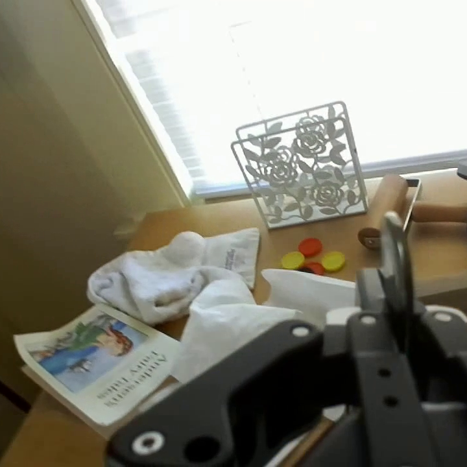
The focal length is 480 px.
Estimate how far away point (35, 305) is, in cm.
125.1
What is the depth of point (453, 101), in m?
0.687
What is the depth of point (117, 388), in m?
0.535
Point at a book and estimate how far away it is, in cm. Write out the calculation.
Location: (101, 360)
Edge pixels: (57, 398), (124, 314)
Size in pixels = √((124 - 57)² + (398 - 314)²) = 107 px
Real size ≈ 13.7 cm
Distance = focal length · real size / size in pixels = 480 · 13.7 / 107 = 61.5 cm
